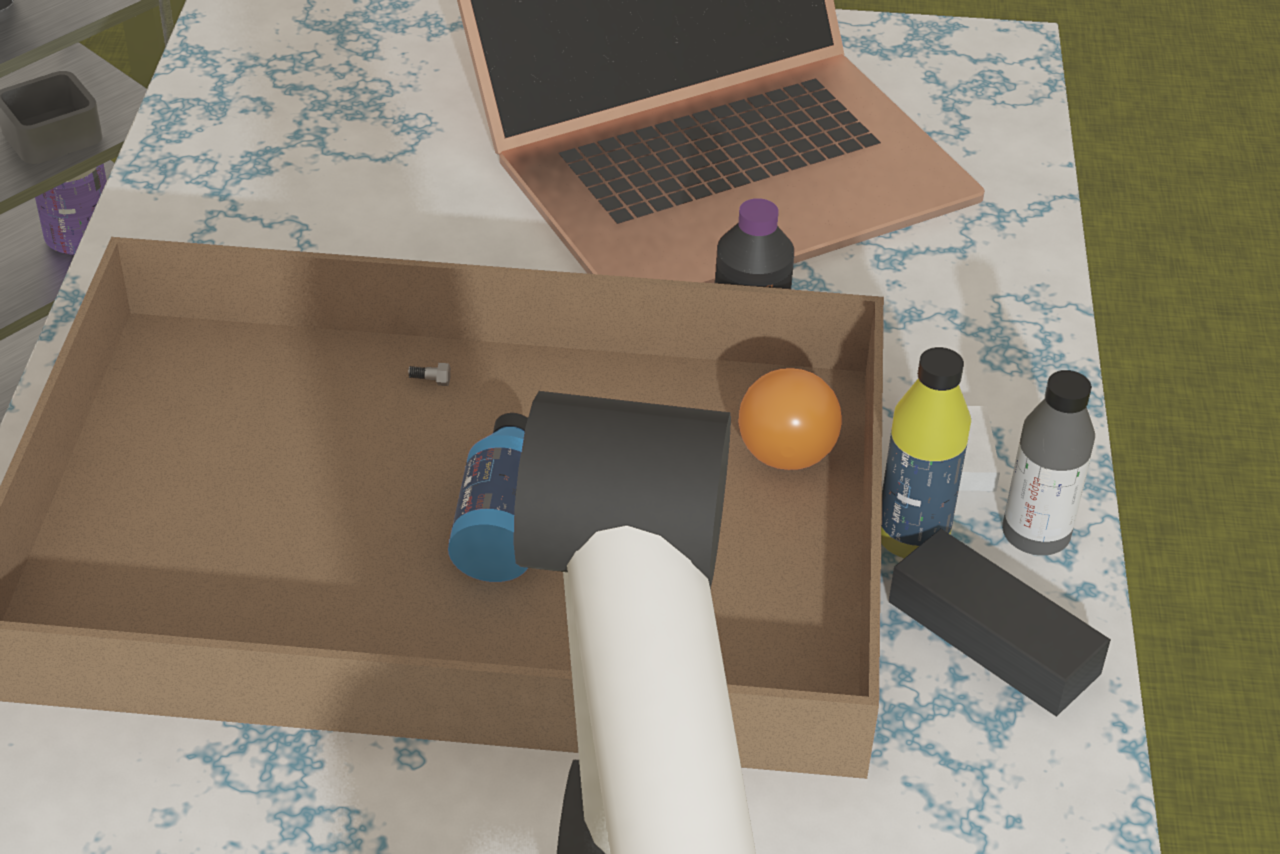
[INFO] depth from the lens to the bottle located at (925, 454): 1.42 meters
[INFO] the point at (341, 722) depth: 1.36 meters
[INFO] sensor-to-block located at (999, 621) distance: 1.40 meters
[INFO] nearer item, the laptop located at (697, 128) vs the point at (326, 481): The point at (326, 481)
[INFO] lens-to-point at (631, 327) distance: 1.63 meters
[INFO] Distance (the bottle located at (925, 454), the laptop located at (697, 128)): 0.53 meters
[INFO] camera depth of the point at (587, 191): 1.78 meters
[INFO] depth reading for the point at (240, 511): 1.51 meters
